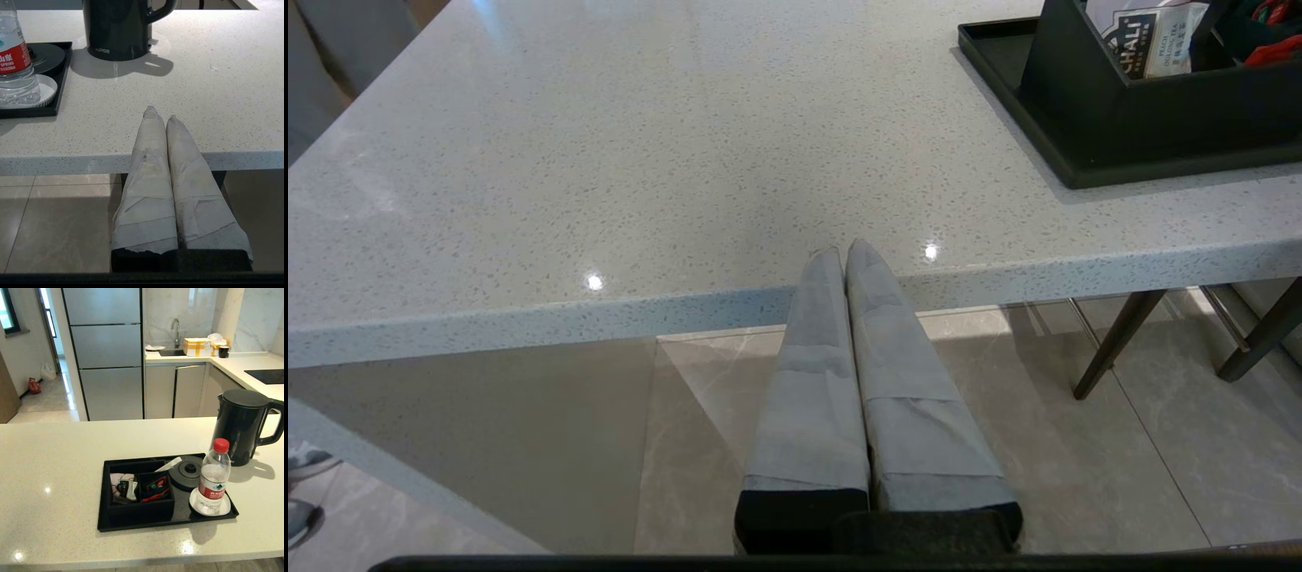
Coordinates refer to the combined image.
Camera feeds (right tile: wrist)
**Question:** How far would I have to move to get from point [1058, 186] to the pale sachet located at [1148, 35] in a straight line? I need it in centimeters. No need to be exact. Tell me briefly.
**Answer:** Point [1058, 186] and the pale sachet located at [1148, 35] are 13 cm apart.

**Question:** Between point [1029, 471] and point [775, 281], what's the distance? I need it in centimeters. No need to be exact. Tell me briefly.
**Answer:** The segment joining point [1029, 471] and point [775, 281] has a length of 103 cm.

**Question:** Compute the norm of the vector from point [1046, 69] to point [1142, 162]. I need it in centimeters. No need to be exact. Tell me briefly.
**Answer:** Measured in 3D, the distance from point [1046, 69] to point [1142, 162] is 11 cm.

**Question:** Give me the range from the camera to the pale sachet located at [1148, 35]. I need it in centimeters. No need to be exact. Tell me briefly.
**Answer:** From the lens, the pale sachet located at [1148, 35] is about 37 cm away.

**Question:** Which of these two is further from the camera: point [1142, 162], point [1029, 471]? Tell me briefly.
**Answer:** Of point [1142, 162] and point [1029, 471], the one with the larger depth is point [1029, 471].

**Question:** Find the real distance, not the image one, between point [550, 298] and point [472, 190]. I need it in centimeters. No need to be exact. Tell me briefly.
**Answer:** As the crow flies, point [550, 298] to point [472, 190] is 15 cm.

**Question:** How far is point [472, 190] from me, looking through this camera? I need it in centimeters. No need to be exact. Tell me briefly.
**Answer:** Point [472, 190] has a depth from the camera of 40 cm.

